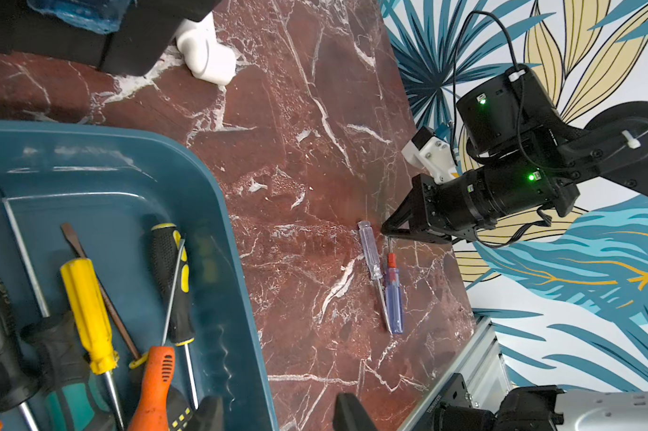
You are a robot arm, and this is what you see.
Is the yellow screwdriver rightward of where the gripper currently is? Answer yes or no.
No.
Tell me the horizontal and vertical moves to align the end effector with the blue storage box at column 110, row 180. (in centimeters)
left by 11.7; up by 1.5
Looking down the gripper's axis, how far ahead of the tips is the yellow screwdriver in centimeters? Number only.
9.9
